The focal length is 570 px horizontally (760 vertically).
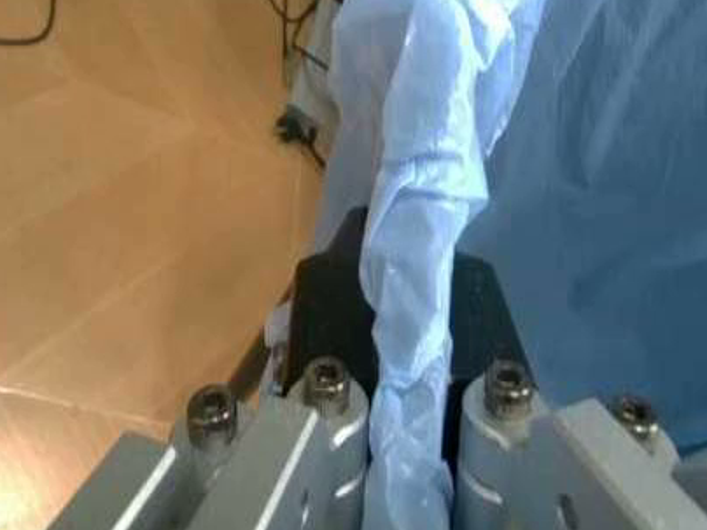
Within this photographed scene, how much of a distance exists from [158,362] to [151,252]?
13.7 cm

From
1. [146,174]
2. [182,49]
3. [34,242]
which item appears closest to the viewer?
[34,242]

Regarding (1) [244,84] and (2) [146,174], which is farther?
(1) [244,84]

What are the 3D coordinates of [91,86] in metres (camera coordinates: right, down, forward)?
(-0.438, -0.225, 0.935)

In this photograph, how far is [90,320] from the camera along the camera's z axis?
81.9cm

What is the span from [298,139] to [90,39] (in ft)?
1.279

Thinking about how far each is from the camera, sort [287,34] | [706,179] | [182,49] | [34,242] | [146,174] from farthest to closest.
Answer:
[287,34]
[182,49]
[146,174]
[34,242]
[706,179]

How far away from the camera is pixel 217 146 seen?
3.315 ft

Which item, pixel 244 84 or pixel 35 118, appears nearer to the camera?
pixel 35 118

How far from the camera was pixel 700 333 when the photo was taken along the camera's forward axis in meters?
0.202

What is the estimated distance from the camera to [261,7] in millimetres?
1162

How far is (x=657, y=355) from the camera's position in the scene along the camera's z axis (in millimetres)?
213

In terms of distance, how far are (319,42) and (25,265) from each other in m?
0.623

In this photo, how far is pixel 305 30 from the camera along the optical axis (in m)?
1.199

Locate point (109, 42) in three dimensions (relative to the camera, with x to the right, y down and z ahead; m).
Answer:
(-0.428, -0.293, 0.978)

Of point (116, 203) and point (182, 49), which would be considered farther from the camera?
point (182, 49)

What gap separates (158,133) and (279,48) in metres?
0.308

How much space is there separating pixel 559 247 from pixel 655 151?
0.040 metres

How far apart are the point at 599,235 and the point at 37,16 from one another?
1.003 meters

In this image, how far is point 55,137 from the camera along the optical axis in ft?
2.891

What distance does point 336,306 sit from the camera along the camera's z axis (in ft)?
0.361

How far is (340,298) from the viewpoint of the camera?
0.366ft

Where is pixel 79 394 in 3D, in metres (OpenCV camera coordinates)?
(-0.380, 0.135, 0.784)
